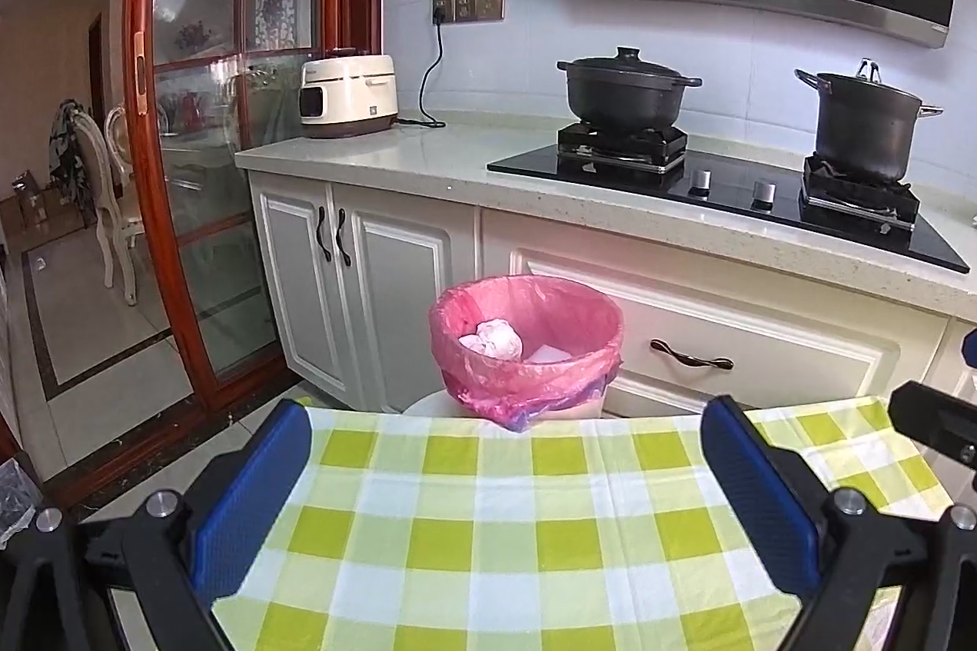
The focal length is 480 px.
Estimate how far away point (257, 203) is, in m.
1.140
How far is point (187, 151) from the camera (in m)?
1.102
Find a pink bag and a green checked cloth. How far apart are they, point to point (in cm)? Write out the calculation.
Pink bag: at (566, 314), depth ≈ 70.8 cm
Green checked cloth: at (553, 592), depth ≈ 32.5 cm
Difference across the image ≈ 20.6 cm
Depth difference = 70.8 - 32.5 = 38.3 cm
Straight-line distance = √(difference across the image² + depth difference²) = √(20.6² + 38.3²) = 43.5 cm
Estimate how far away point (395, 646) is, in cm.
27.3
